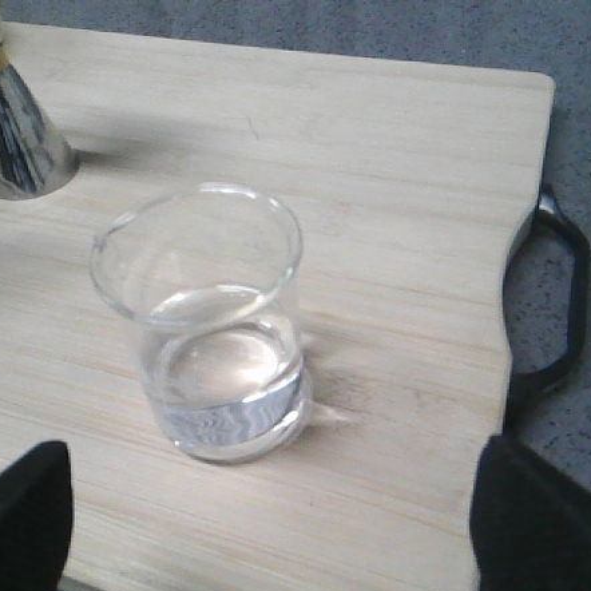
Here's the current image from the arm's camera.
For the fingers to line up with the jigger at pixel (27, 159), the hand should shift 10.1cm to the left.
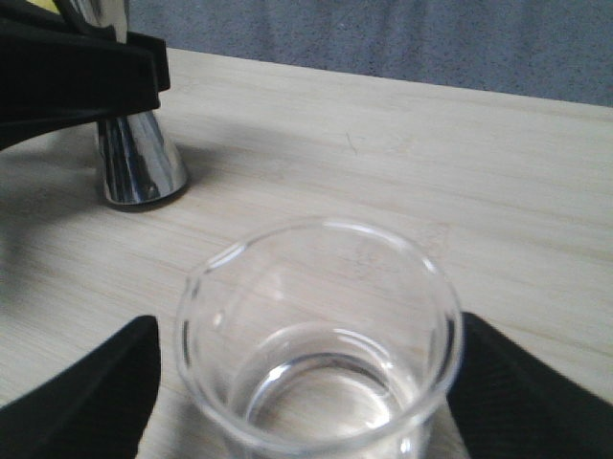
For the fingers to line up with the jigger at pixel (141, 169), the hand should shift 7.1cm to the left.
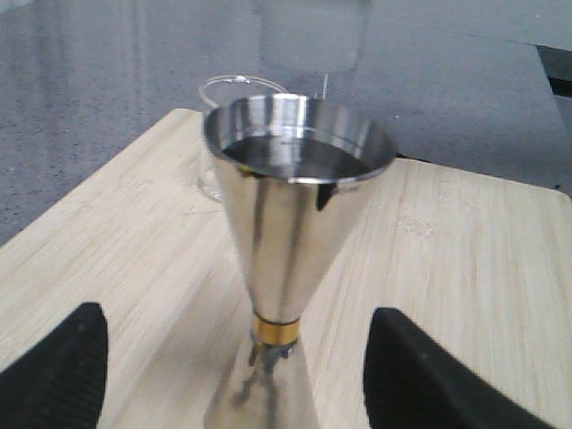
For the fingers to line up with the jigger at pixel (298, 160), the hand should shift 1.6cm to the right.
